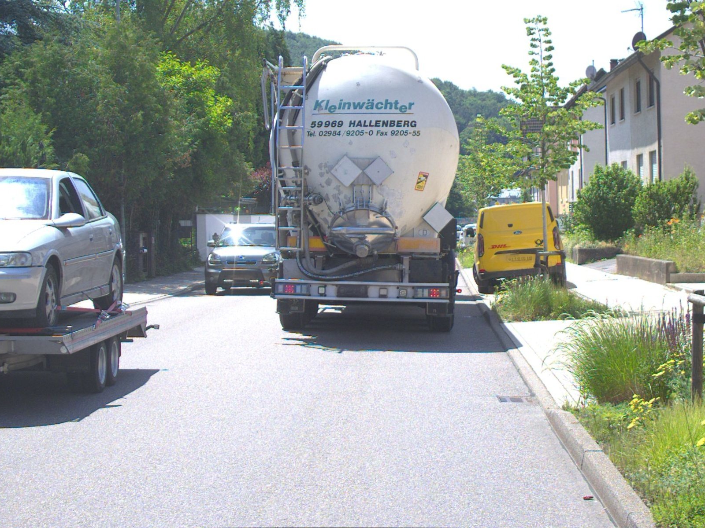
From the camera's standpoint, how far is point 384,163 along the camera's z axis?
18.9 metres

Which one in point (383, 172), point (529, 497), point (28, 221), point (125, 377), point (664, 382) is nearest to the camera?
point (529, 497)

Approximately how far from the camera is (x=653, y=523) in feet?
24.3

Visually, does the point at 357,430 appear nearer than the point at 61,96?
Yes

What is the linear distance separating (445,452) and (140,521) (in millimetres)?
3055

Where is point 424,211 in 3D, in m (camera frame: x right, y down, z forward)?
(0.92, -0.67, 19.41)

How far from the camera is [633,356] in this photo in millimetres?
11745

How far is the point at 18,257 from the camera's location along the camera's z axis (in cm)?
1211

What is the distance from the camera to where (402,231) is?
18.9m

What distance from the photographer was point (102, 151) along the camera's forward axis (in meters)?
34.5

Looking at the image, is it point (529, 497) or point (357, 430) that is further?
point (357, 430)

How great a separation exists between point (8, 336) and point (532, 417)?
14.1 ft

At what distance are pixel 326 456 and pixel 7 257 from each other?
3509 mm

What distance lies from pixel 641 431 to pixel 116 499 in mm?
3880

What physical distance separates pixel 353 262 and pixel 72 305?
769 cm

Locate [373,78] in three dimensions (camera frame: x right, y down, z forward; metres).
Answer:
(0.27, -2.35, 19.26)

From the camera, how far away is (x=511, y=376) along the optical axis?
51.1 feet

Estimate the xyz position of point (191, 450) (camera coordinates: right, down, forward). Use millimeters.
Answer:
(-1092, 1256, 10205)

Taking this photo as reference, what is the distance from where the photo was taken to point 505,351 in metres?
18.6

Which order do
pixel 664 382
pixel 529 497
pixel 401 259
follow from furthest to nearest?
pixel 401 259, pixel 664 382, pixel 529 497

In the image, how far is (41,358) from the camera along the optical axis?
505 inches

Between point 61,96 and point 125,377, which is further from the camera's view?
point 61,96

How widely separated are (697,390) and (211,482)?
347 centimetres
